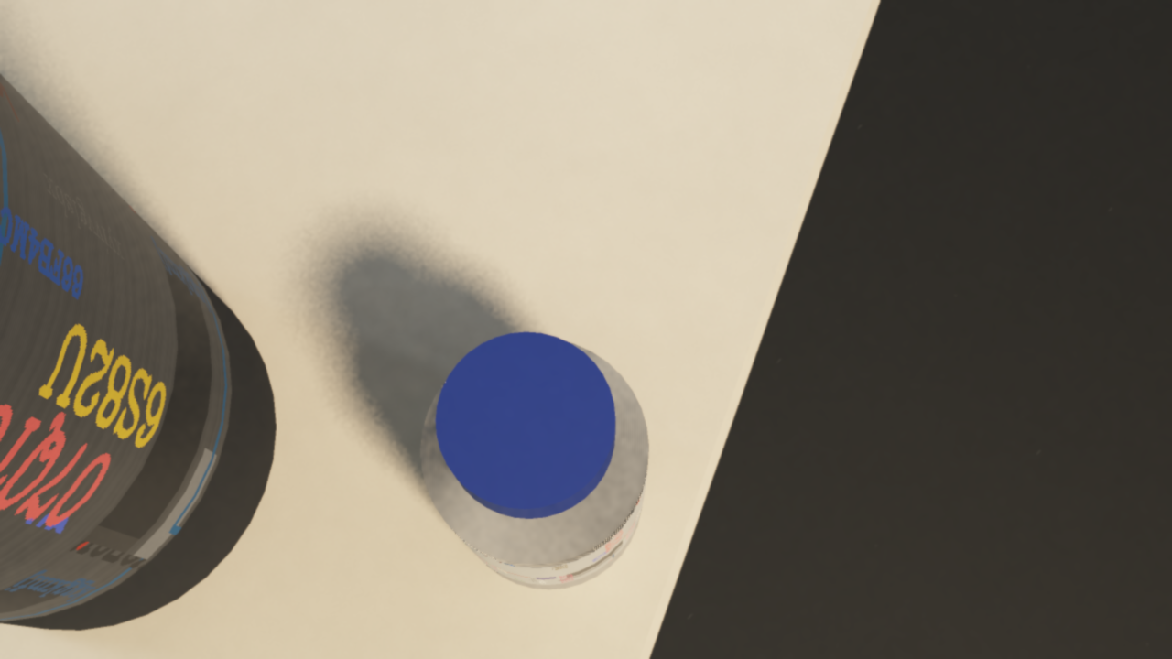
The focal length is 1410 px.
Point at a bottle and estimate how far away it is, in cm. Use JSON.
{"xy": [537, 459], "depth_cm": 23.3}
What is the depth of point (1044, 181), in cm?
118.8
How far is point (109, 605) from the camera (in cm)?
29.1
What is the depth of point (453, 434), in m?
0.234
